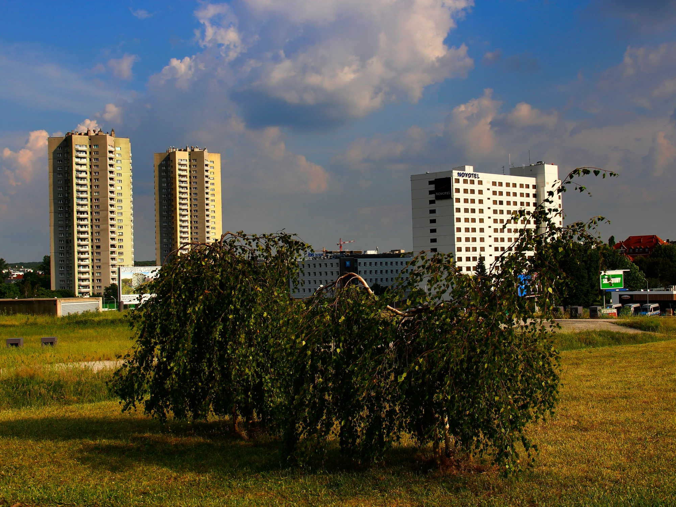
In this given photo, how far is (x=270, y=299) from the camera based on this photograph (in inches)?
365

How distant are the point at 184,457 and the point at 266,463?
1.48 meters

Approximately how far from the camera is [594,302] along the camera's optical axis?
63.9 m

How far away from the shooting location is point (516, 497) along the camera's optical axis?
6.35 m

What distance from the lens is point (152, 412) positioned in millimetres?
10468

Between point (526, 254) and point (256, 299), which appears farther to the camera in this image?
point (256, 299)

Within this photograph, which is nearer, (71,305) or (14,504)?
(14,504)

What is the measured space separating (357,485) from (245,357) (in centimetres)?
274

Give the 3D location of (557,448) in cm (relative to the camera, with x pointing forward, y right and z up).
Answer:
(829, 337, -299)

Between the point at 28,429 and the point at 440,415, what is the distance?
8.53 m

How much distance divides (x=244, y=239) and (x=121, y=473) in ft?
13.7

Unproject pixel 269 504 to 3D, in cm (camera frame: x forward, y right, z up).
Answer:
(644, -82, -299)

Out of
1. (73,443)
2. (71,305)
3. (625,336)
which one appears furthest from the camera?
(71,305)

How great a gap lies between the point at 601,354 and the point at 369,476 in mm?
16425

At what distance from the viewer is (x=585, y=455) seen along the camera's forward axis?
308 inches

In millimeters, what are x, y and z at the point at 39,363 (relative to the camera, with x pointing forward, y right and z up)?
(18652, -10227, -3773)

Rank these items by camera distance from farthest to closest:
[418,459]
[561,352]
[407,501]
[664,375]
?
[561,352] > [664,375] > [418,459] > [407,501]

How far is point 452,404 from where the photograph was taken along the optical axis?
6.21 meters

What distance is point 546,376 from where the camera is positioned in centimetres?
664

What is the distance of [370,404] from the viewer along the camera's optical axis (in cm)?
700

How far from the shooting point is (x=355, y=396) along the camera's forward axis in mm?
6826

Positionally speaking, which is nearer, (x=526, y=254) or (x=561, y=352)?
(x=526, y=254)

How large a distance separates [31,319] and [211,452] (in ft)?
140
